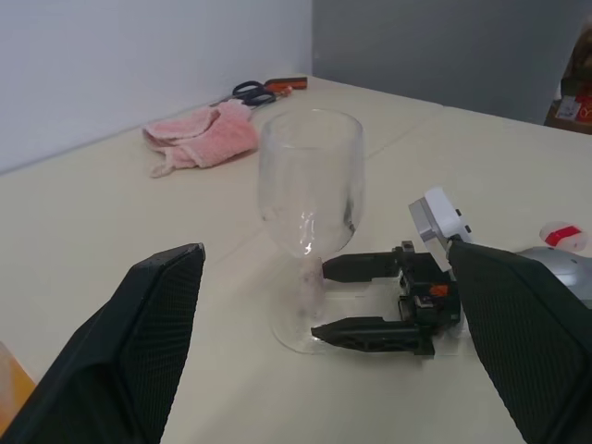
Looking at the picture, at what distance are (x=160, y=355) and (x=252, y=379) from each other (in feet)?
0.673

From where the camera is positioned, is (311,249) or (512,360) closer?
(512,360)

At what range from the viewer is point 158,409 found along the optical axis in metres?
0.070

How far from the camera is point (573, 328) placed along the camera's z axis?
6.0 cm

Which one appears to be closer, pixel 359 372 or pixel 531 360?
pixel 531 360

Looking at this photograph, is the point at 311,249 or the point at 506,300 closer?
the point at 506,300

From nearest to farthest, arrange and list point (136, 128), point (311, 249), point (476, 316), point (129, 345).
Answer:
point (129, 345)
point (476, 316)
point (311, 249)
point (136, 128)

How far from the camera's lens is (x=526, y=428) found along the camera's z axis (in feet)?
0.230

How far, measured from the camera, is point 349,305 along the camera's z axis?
0.998 feet

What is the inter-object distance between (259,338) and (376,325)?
0.093m

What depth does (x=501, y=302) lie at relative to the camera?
77mm

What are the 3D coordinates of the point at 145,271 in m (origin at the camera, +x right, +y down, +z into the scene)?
(-0.031, 0.010, 0.075)

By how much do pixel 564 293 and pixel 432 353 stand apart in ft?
0.666

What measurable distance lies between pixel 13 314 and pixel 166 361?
12.63 inches

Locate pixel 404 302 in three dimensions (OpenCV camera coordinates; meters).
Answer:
(0.079, 0.058, 0.270)

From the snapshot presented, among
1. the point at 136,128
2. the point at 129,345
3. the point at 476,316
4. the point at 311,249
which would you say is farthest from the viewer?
the point at 136,128

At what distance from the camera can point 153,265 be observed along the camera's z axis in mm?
77

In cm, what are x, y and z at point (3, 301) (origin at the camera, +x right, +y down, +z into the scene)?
(-25.9, 6.8, 31.8)

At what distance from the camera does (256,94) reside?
2.353 feet

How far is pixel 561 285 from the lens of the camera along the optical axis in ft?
0.228

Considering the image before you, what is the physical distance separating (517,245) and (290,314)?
222mm

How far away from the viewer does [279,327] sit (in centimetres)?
29.0

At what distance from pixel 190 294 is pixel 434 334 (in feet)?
0.725
